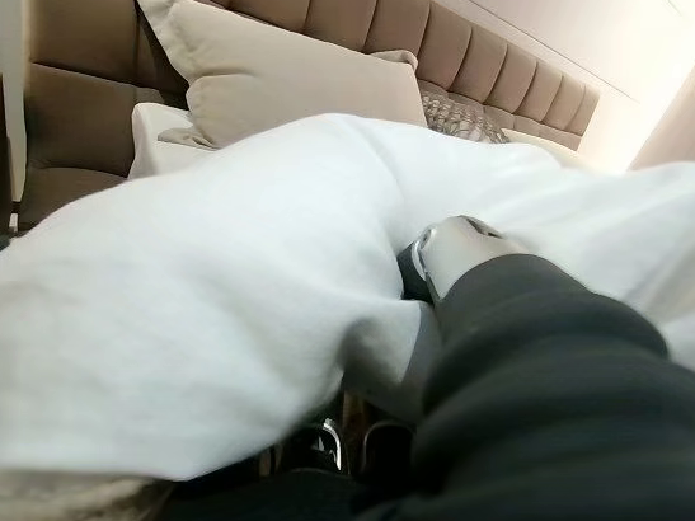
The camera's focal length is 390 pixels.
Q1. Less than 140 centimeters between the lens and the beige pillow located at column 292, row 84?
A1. Yes.

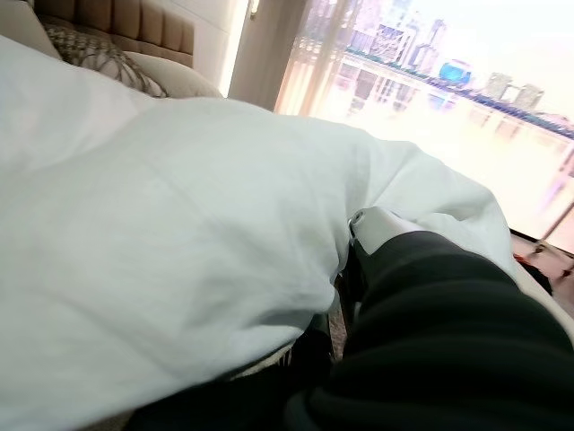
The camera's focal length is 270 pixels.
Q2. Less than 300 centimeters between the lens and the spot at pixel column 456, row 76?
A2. Yes.

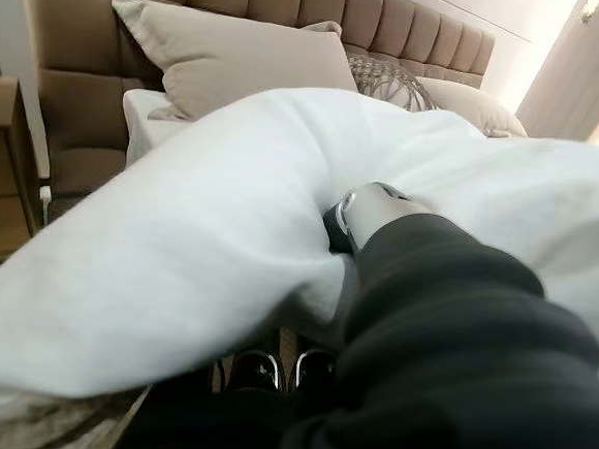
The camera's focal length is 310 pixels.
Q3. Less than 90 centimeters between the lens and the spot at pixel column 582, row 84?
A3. No.

